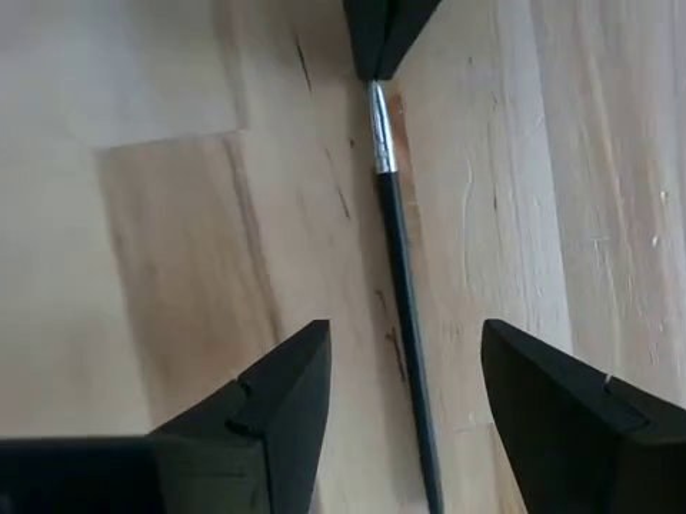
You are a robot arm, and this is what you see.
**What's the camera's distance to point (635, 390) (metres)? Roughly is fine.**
0.07 m

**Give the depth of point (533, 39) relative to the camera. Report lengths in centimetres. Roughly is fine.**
14 cm

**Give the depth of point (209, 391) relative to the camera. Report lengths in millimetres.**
137 mm

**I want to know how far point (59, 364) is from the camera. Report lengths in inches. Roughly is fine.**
5 in

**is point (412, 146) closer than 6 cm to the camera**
No

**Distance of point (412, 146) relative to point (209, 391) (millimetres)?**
94 mm

